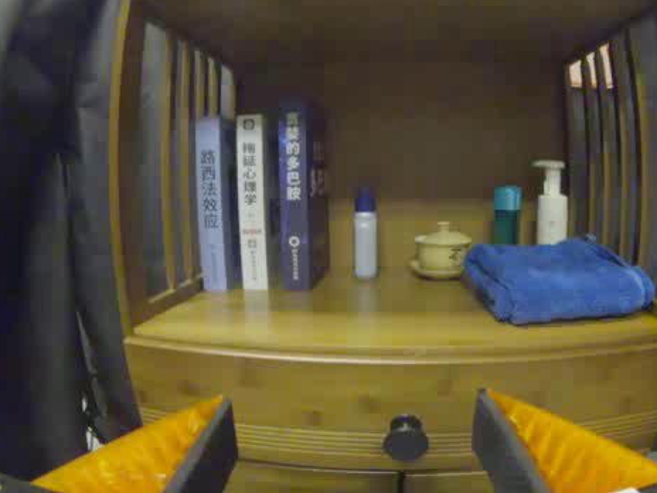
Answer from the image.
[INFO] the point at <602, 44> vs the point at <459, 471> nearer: the point at <459, 471>
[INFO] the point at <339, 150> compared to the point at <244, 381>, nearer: the point at <244, 381>
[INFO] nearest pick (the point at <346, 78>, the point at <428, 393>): the point at <428, 393>
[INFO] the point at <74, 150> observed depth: 76.6 cm
